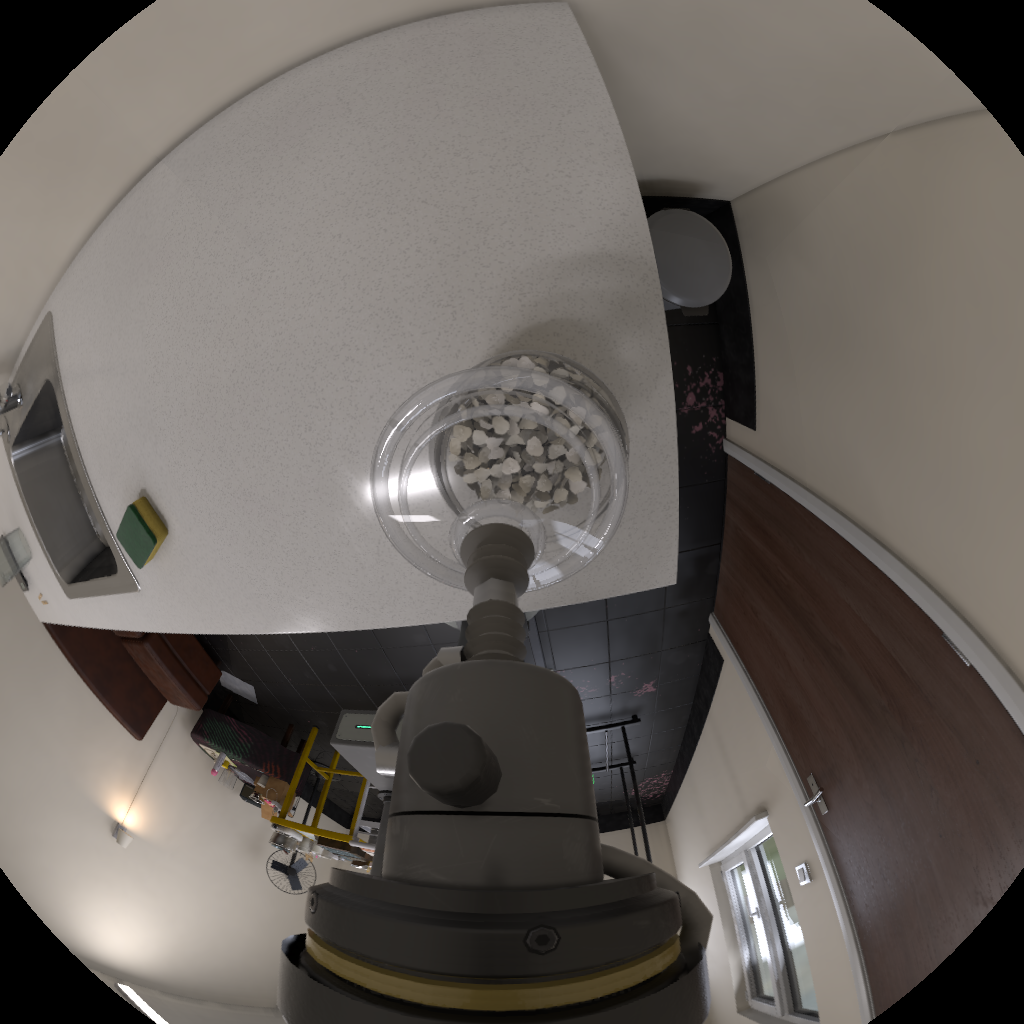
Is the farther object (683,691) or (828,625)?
(683,691)

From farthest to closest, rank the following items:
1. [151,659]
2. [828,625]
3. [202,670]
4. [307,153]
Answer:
[202,670] → [151,659] → [828,625] → [307,153]

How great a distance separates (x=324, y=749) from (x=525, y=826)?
3195mm

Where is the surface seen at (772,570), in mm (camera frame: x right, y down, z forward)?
(848, 191, 1010)

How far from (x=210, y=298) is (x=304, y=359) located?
136 millimetres

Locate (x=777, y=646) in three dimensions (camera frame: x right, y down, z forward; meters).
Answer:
(0.892, 0.452, 0.987)

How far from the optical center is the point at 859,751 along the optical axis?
50.9 cm

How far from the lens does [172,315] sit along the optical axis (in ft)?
0.77

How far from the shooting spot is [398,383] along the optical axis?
0.918 ft

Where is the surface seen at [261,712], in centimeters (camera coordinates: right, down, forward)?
(-187.1, 149.8, 208.9)

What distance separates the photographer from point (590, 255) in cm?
23.4

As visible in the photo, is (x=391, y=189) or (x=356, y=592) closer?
(x=391, y=189)

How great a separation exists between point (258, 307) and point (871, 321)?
94.9 centimetres

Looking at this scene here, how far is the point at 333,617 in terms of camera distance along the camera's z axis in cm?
39.0

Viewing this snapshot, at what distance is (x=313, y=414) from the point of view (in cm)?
28.9

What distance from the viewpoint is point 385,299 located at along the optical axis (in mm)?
249

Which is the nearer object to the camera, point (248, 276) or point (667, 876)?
point (667, 876)

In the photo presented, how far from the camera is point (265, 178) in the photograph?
186 millimetres

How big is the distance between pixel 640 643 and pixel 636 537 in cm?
151.4

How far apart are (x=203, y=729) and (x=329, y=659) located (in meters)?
1.30

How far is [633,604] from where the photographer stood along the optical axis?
153.0 centimetres

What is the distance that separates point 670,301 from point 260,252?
2.624ft

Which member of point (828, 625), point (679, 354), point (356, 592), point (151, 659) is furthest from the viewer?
point (151, 659)
